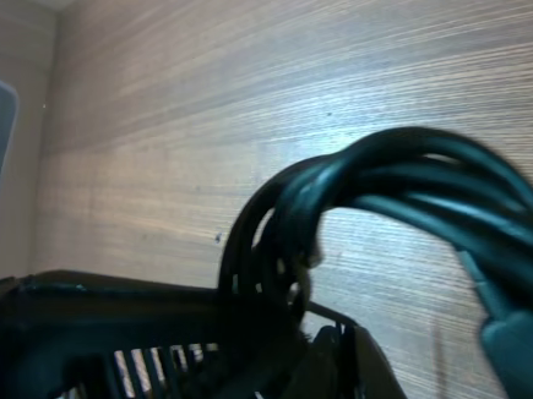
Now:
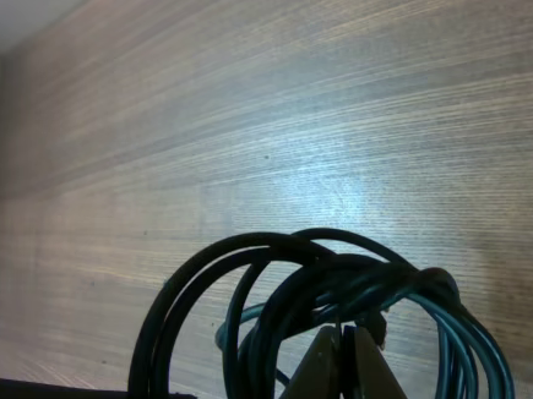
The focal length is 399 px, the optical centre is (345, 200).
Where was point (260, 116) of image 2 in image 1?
[324, 72]
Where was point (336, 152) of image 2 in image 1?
[406, 110]
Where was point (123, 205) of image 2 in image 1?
[176, 159]
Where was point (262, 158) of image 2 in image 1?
[325, 115]
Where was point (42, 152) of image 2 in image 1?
[97, 106]
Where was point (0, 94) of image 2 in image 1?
[57, 50]
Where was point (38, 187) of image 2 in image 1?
[93, 141]
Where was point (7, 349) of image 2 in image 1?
hidden
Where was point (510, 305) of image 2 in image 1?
out of view
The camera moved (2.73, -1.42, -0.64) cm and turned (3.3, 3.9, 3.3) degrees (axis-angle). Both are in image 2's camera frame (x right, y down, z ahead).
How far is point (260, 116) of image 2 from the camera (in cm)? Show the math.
Match in image 1: (324, 72)
Lens distortion: small
With the camera's turn undone = (324, 72) rotated by (-3.3, -3.9, -3.3) degrees = (291, 98)
Parallax in x = 291 - 260 = 31 px
Pixels from centre = 291 - 345 = -54 px
Depth = (focal length · move right - pixels from centre · move ahead) / parallax = (399 · 2.73 - (-54) · (-0.64)) / 31 = (1089.27 - 34.56) / 31 = 1054.71 / 31 = 34.0 cm
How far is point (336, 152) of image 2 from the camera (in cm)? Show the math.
Match in image 1: (406, 110)
Lens distortion: small
With the camera's turn undone = (406, 110) rotated by (-3.3, -3.9, -3.3) degrees = (373, 132)
Parallax in x = 373 - 336 = 37 px
Pixels from centre = 373 - 345 = 28 px
Depth = (focal length · move right - pixels from centre · move ahead) / parallax = (399 · 2.73 - 28 · (-0.64)) / 37 = (1089.27 - (-17.92)) / 37 = 1107.19 / 37 = 29.9 cm
